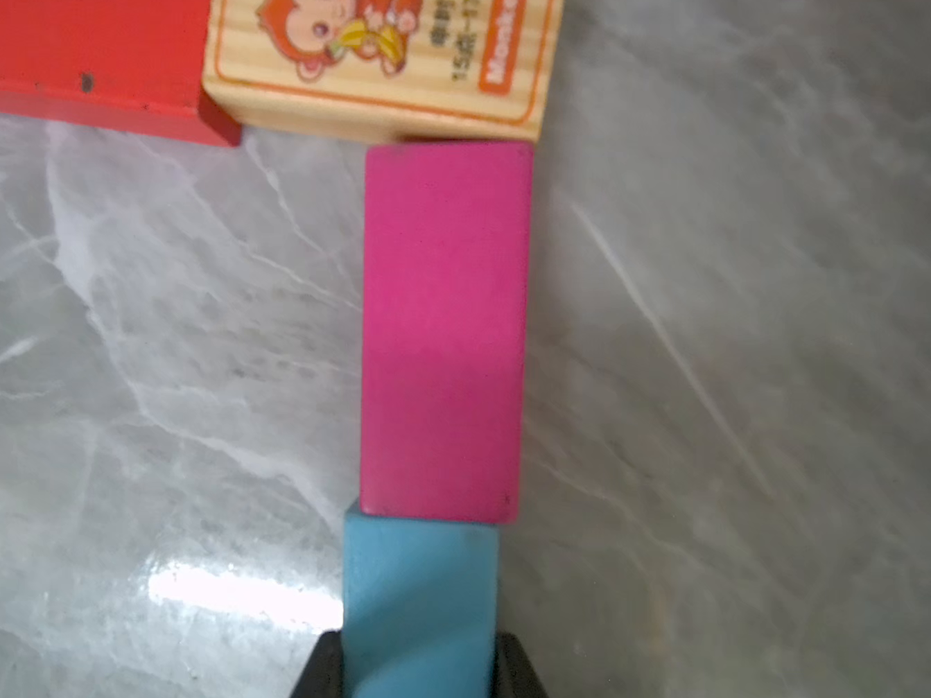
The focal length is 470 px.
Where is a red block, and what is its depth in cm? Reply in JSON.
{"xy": [64, 44], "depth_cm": 8.5}
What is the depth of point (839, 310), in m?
0.086
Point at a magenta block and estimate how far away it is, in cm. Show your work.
Pixel: (442, 326)
Edges: (363, 329), (525, 333)
Size in pixels = sqrt((525 - 363)**2 + (333 - 329)**2) = 162 px
Real size ~ 2.8 cm
Depth = focal length * real size / size in pixels = 470 * 2.8 / 162 = 8.1 cm
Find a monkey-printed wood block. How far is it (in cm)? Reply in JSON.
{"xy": [380, 51], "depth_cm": 7.8}
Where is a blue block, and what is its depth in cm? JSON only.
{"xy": [420, 577], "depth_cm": 8.4}
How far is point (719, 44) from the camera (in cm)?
8.5
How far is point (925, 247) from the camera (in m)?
0.083
